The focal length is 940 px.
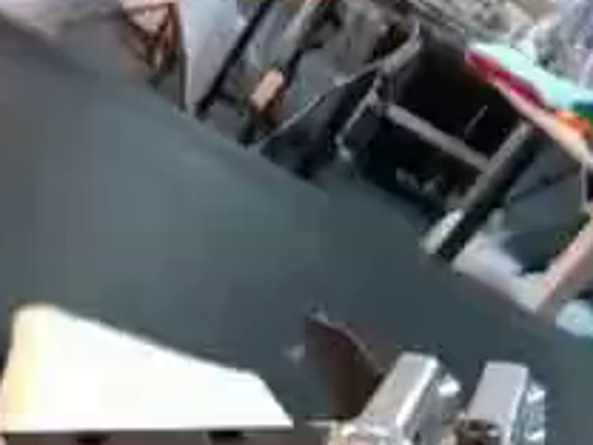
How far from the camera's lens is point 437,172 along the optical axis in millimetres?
4458

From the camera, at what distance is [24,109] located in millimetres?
492

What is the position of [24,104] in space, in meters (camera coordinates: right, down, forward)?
(-0.149, -0.064, 0.499)

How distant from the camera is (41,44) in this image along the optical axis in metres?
0.59

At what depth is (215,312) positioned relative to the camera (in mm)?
436

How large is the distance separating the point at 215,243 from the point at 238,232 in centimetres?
3.1

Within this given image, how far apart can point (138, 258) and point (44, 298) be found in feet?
0.25

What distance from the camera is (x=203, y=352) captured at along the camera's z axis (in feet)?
1.31

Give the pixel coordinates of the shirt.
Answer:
(106, 392)

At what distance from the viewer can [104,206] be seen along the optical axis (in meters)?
0.46

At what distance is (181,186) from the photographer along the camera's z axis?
0.53 m

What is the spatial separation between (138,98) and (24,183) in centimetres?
19.0

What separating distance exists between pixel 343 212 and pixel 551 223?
2.84 metres

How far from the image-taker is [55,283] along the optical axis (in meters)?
0.37

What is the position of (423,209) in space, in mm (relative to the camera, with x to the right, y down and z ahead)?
(522, -66, 4297)
